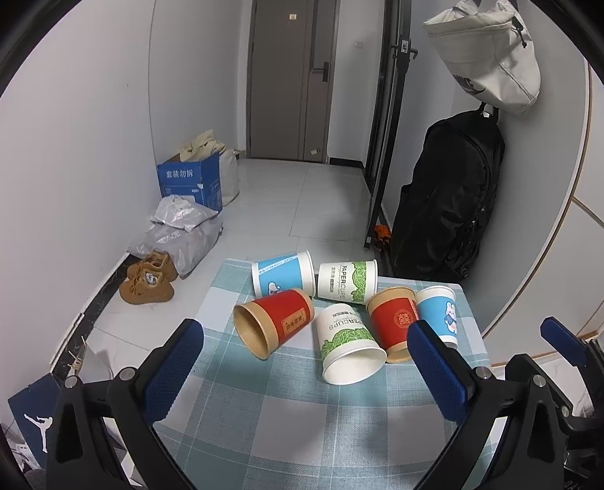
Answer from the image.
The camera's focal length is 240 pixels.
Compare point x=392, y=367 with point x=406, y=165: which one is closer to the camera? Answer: For point x=392, y=367 versus point x=406, y=165, closer to the camera is point x=392, y=367.
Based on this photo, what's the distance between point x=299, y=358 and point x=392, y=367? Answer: The actual distance between point x=299, y=358 and point x=392, y=367 is close to 0.120 m.
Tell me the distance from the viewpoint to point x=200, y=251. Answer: Relative to the camera, point x=200, y=251 sits at a depth of 1.003 m.
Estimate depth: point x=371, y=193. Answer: Looking through the camera, point x=371, y=193 is about 1.805 m away.
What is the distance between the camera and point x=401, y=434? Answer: The camera is separated from point x=401, y=434 by 0.182 m.
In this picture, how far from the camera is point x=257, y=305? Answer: The camera is separated from point x=257, y=305 by 0.253 m.
